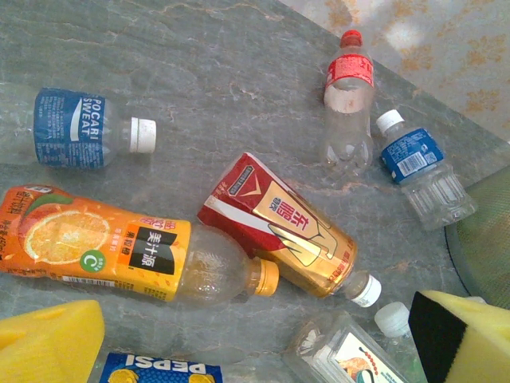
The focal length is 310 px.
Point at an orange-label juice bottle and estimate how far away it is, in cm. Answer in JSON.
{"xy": [59, 235], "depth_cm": 20.2}
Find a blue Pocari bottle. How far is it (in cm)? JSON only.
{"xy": [57, 128], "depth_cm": 23.3}
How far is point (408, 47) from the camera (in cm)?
49.8
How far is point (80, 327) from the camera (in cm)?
8.5
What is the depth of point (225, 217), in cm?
25.7
